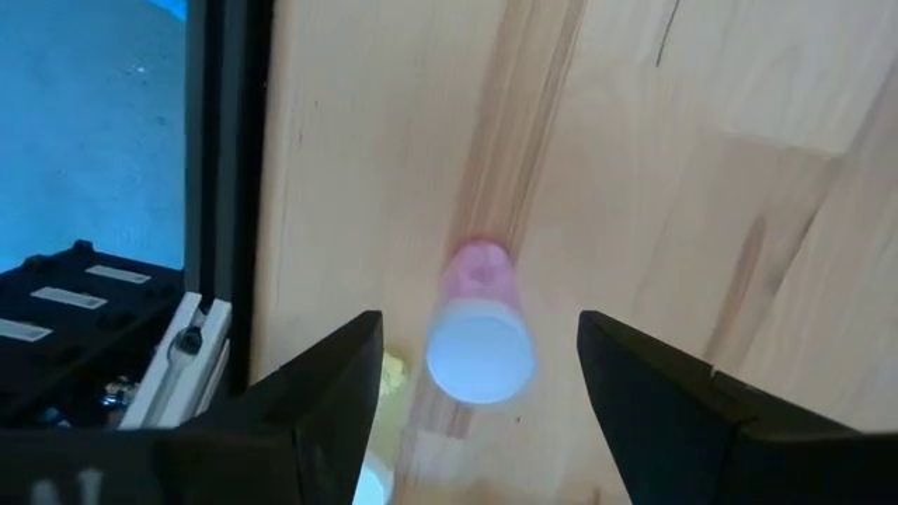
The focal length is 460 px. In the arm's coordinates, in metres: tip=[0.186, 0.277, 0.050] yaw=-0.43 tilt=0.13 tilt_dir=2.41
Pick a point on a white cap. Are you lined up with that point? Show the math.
White cap: pixel (479, 326)
Where the gripper would land: (493, 327)
Offset right in the image ≈ -0.003 m
Offset up in the image ≈ 0.004 m
Image right, in the arm's axes = (cos(yaw), sin(yaw)) = (cos(-0.43), sin(-0.43)) = (0.909, -0.417)
Image up, in the arm's axes = (-sin(yaw), cos(yaw)) = (0.417, 0.909)
Move = offset right × image right + offset up × image up = -0.003 × (0.909, -0.417) + 0.004 × (0.417, 0.909) = (-0.001, 0.005) m
Goal = tip + move = (0.186, 0.277) + (-0.001, 0.005) = (0.185, 0.282) m
Length of the move = √((-0.001)² + 0.005²) = 0.005 m
Lined up (within 0.02 m)? 0.005 < 0.02, so yes
